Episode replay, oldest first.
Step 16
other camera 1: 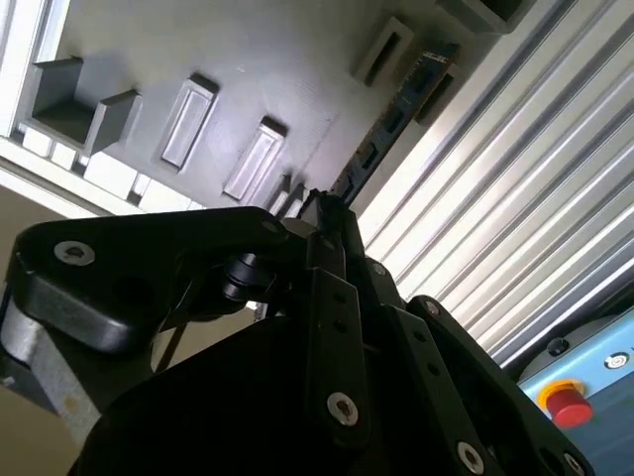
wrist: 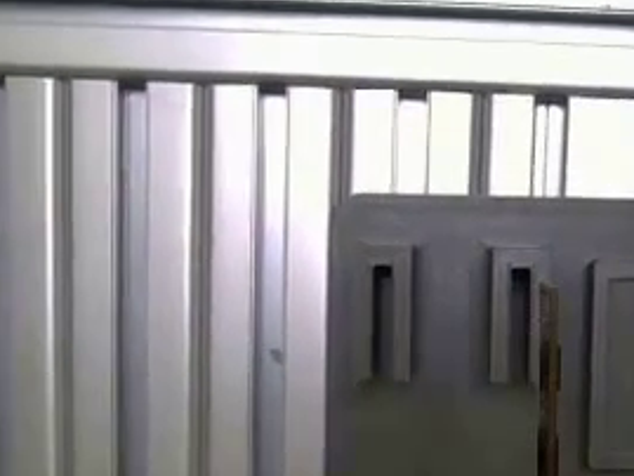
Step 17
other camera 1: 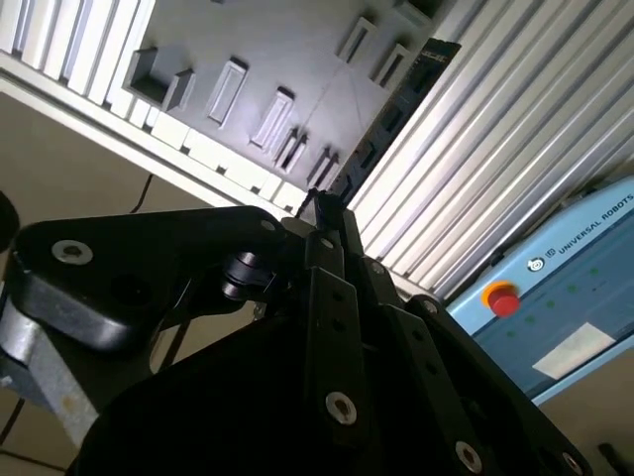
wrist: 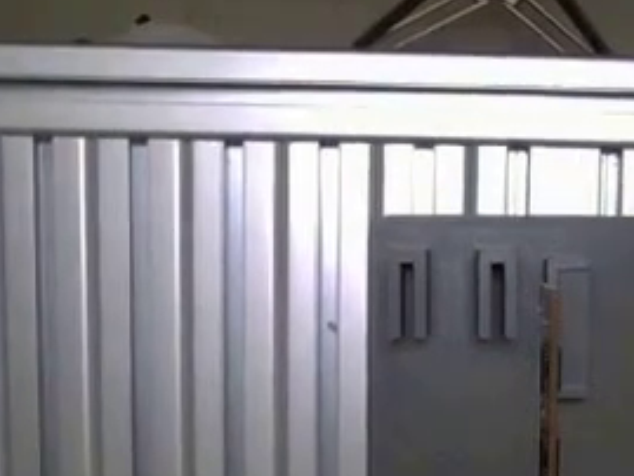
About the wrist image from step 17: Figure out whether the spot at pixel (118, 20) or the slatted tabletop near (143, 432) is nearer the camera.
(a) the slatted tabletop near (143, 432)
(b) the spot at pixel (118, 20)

(a)

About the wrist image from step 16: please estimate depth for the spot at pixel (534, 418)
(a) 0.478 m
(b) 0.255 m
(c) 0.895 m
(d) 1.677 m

(b)

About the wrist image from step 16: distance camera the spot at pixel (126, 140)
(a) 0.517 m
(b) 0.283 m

(b)

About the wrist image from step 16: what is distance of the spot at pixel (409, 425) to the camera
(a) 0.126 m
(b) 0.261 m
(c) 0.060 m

(b)

